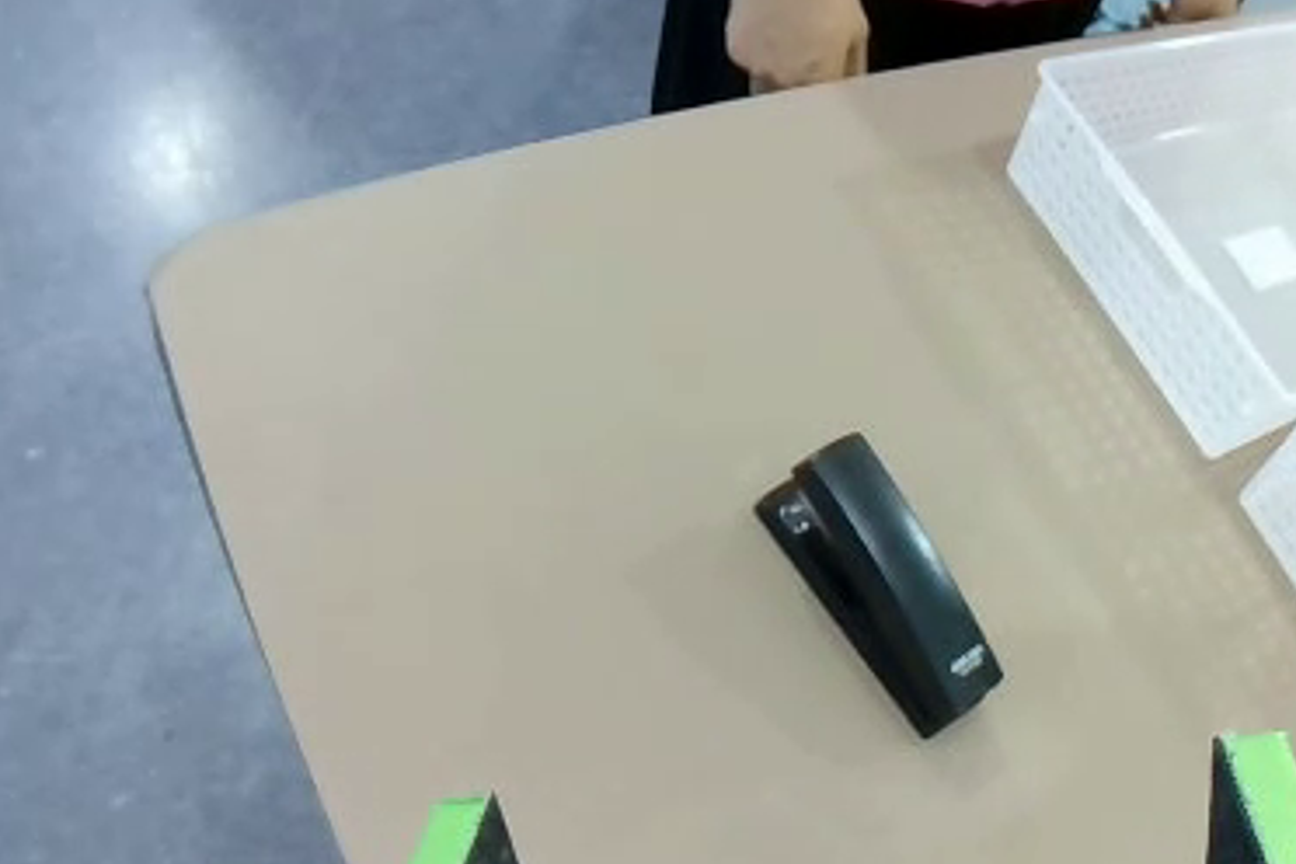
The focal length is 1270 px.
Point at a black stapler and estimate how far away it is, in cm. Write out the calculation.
Pixel: (844, 524)
Edges: (804, 465), (967, 709)
Size in pixels = √((967 - 804)² + (709 - 465)²) = 293 px
Physical size ≈ 11.1 cm
Distance = focal length · physical size / size in pixels = 1270 · 11.1 / 293 = 48.1 cm
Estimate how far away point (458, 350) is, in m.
0.523
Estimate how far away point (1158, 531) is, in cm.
57.1
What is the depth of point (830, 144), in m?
0.639
